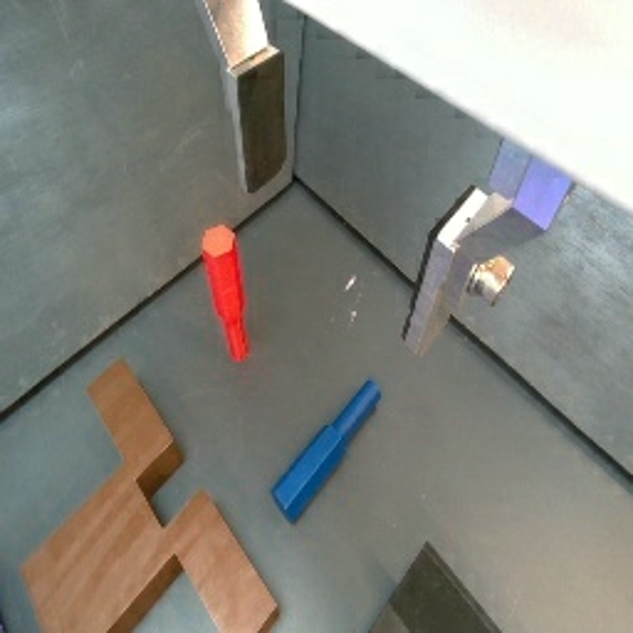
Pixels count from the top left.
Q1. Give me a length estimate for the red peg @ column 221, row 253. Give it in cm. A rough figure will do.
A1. 10

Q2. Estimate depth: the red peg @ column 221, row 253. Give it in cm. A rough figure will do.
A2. 25

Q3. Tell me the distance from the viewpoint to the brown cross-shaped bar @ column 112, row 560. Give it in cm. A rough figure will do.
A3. 23

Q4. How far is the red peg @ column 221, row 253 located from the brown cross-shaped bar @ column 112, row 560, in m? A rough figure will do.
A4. 0.15

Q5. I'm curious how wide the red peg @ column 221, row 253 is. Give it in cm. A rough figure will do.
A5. 2

